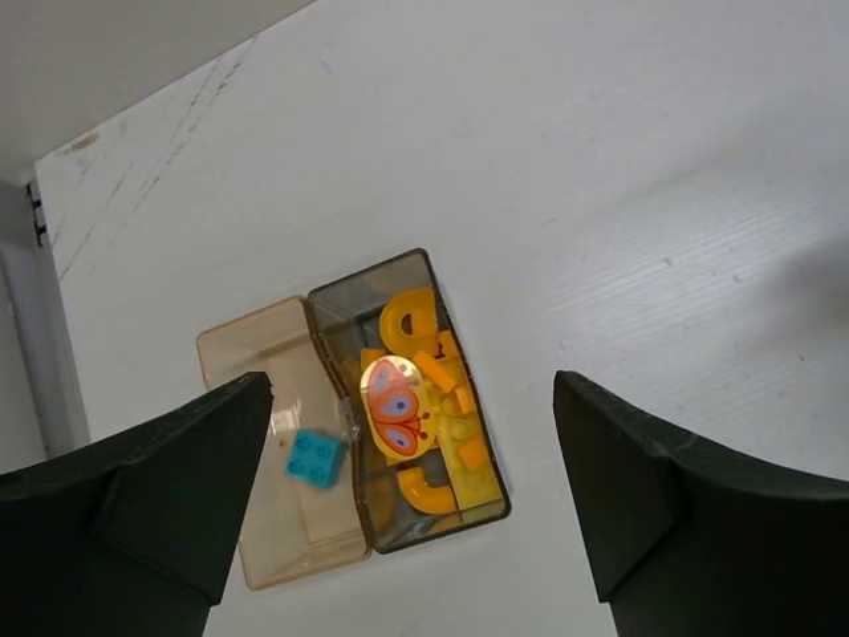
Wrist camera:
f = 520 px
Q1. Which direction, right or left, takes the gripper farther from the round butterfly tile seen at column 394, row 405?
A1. Right

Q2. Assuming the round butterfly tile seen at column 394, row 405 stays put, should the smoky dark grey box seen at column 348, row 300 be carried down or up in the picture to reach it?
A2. Down

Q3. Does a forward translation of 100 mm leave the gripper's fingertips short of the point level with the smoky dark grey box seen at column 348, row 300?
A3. Yes

